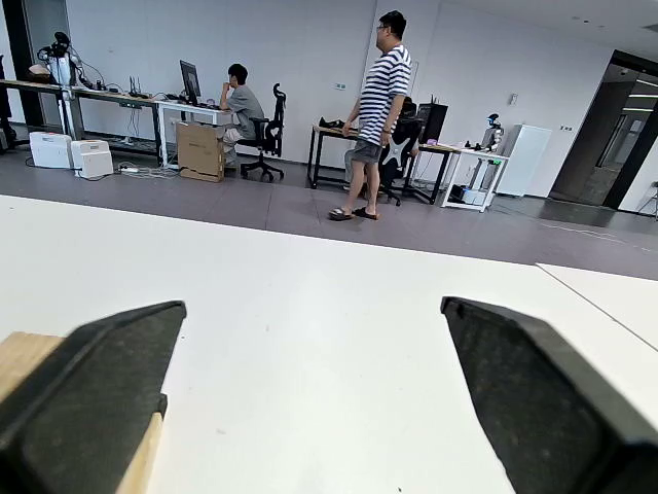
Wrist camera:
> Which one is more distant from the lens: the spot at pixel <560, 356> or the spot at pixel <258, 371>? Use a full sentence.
In terms of distance to the camera, between the spot at pixel <560, 356> and the spot at pixel <258, 371> the larger belongs to the spot at pixel <258, 371>.
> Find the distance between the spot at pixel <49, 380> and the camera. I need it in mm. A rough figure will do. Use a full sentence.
The z-distance from the camera to the spot at pixel <49, 380> is 51 mm.
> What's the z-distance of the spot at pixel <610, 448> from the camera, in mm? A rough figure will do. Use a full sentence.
Seen from the camera, the spot at pixel <610, 448> lies at a depth of 45 mm.
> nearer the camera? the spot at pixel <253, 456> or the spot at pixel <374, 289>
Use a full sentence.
Depth-wise, of the spot at pixel <253, 456> and the spot at pixel <374, 289>, the nearer is the spot at pixel <253, 456>.
